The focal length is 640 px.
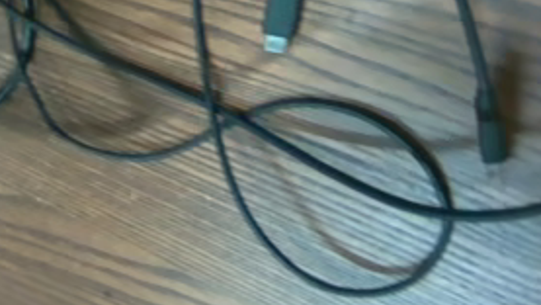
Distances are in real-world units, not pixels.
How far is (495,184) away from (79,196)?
0.656 feet

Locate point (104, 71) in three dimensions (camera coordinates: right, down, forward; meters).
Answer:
(-0.078, -0.038, 0.287)

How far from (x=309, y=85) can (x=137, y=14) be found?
0.270ft

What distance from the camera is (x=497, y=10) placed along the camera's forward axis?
0.689ft

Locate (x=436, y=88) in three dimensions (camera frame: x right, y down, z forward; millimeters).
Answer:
(56, -22, 227)

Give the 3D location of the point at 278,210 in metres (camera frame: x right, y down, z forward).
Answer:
(0.002, 0.024, 0.274)

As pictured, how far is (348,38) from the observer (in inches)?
9.18

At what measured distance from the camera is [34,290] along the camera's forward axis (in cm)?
36.8

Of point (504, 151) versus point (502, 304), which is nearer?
point (504, 151)

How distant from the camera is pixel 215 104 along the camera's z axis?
0.876 ft

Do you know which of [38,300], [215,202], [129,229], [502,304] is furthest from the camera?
[38,300]

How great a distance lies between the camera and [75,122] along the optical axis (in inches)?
12.05

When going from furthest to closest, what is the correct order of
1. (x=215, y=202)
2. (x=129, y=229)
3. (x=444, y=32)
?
1. (x=129, y=229)
2. (x=215, y=202)
3. (x=444, y=32)

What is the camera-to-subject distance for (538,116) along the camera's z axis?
217 millimetres

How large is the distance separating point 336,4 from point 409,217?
0.278ft

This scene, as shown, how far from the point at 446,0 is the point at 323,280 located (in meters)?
0.13

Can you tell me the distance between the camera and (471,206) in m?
0.24

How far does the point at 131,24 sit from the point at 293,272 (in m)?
0.13

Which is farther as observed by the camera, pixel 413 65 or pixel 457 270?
pixel 457 270

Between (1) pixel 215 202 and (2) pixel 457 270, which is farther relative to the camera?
(1) pixel 215 202

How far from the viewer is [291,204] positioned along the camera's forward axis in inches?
10.59

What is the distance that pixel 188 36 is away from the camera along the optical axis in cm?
26.1

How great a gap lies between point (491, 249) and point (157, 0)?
0.528 feet
